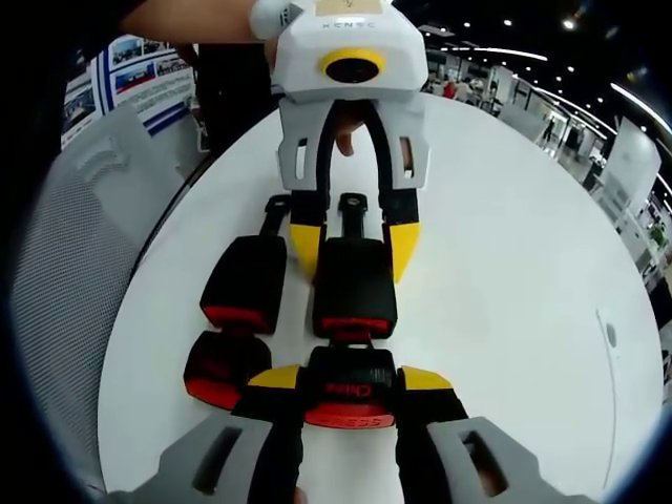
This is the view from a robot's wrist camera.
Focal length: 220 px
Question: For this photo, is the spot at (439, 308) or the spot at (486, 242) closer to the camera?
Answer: the spot at (439, 308)

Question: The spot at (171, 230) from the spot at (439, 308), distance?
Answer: 0.302 meters

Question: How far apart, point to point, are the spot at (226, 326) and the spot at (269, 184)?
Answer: 0.197 meters

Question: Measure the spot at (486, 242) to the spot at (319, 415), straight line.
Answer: 0.236 meters

